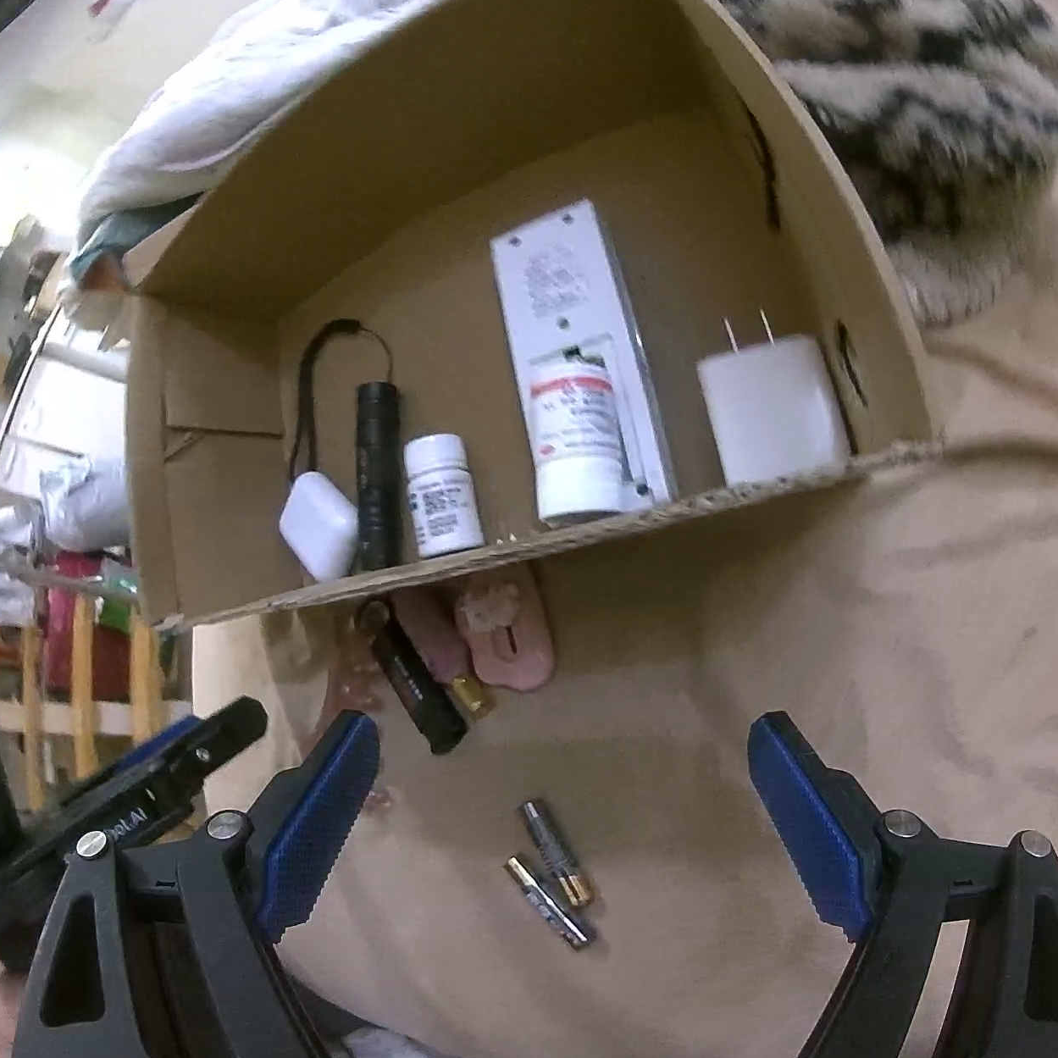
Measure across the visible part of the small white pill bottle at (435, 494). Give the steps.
True size ≈ 2.7 cm
Edge pixels: (407, 500), (474, 487)
Size in the image = √((474 − 407)² + (500 − 487)²) = 68 px
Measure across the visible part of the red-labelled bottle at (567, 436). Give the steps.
True size ≈ 2.6 cm
Edge pixels: (533, 438), (620, 433)
Size in the image = √((620 − 533)² + (438 − 433)²) = 87 px
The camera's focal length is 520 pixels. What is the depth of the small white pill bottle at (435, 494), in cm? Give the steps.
Depth = focal length × true size ÷ size in the image = 520 × 2.7 ÷ 68 = 20.6 cm
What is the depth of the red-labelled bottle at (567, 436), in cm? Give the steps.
Depth = focal length × true size ÷ size in the image = 520 × 2.6 ÷ 87 = 15.5 cm
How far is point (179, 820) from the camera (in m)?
0.114
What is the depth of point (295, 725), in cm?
24.2
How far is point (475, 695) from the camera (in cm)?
18.9
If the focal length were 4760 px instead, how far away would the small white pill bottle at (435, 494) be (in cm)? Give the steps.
Depth = focal length × true size ÷ size in the image = 4760 × 2.7 ÷ 68 = 189.0 cm
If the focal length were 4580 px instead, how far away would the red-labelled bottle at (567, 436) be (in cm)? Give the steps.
Depth = focal length × true size ÷ size in the image = 4580 × 2.6 ÷ 87 = 136.9 cm
